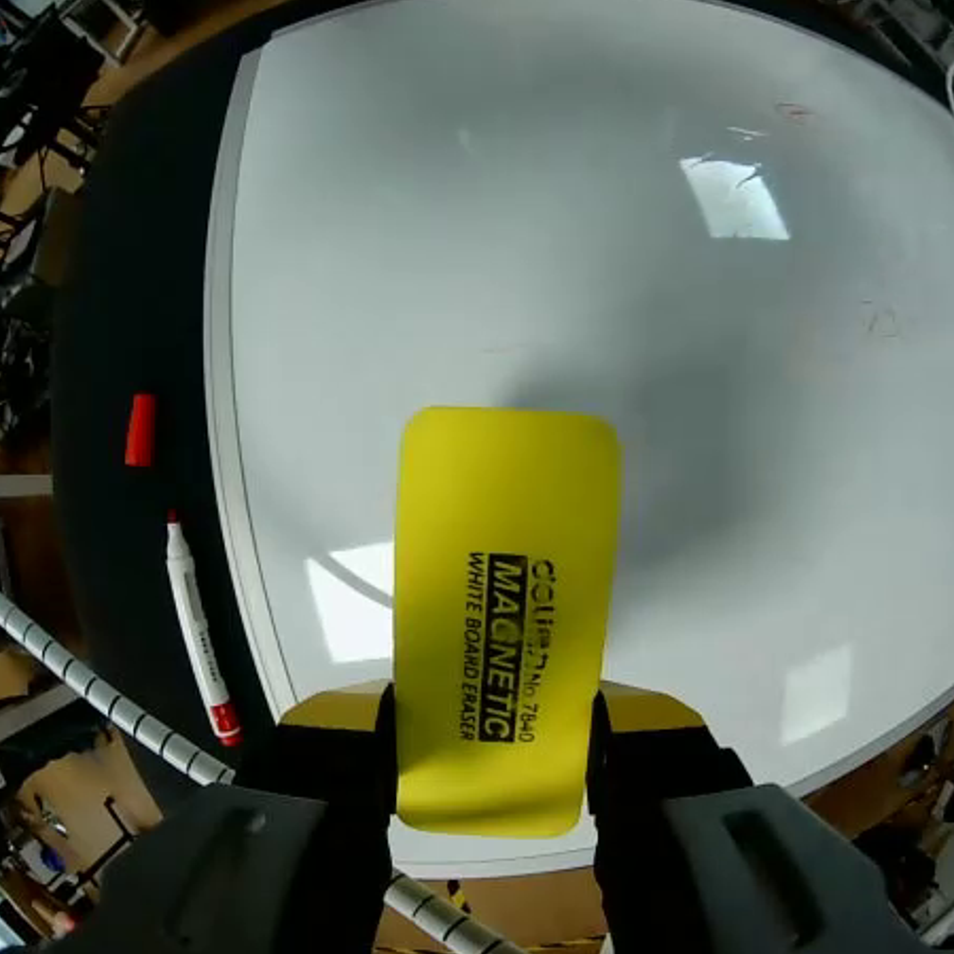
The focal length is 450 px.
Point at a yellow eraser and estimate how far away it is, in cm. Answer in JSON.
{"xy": [507, 499], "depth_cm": 8.9}
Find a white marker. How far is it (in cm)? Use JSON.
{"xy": [223, 721], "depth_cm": 18.3}
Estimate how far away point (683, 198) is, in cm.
16.7
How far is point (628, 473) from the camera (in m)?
0.174
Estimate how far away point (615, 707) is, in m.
0.083
